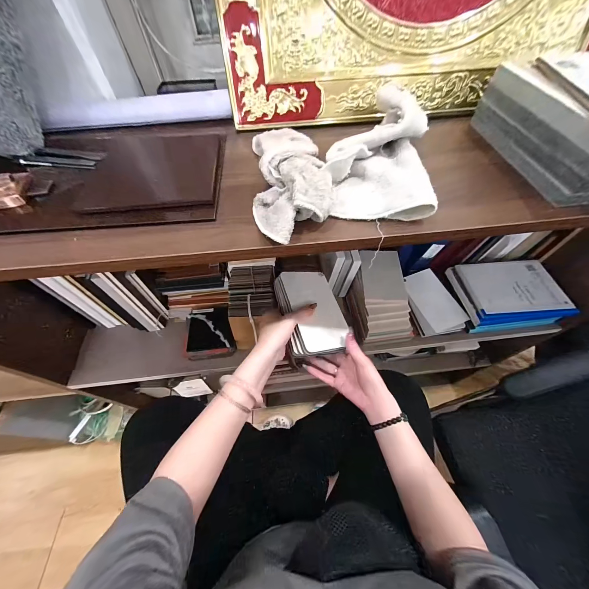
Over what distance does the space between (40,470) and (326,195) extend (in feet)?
4.945

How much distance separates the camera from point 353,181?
0.288 meters

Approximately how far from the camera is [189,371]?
0.769 m

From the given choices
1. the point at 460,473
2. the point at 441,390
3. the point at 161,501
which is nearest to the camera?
the point at 161,501

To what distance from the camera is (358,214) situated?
0.271 m

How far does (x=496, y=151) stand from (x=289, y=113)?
0.292 m

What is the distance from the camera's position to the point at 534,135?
28.7 cm

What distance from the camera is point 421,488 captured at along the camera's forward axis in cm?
34.0

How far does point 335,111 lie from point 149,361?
73.8cm

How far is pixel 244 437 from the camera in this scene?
0.511 meters

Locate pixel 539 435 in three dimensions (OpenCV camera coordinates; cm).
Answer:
(53.6, 30.8, 54.9)

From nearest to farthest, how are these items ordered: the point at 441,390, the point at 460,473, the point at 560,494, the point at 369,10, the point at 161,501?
the point at 161,501, the point at 369,10, the point at 560,494, the point at 460,473, the point at 441,390

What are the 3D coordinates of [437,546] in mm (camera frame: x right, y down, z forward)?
(175, 310, 308)

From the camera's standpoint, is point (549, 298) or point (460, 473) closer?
point (549, 298)

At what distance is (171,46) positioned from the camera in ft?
1.739

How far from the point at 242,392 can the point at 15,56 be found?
463 mm

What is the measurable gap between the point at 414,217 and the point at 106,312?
638 millimetres

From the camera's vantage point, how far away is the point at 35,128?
1.051ft

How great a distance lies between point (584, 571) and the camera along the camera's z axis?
0.464 metres

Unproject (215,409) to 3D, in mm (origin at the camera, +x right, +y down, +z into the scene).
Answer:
(-100, 147, 319)

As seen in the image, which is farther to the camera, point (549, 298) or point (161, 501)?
point (549, 298)

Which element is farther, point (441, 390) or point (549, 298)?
point (441, 390)

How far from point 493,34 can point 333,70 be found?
0.220 m
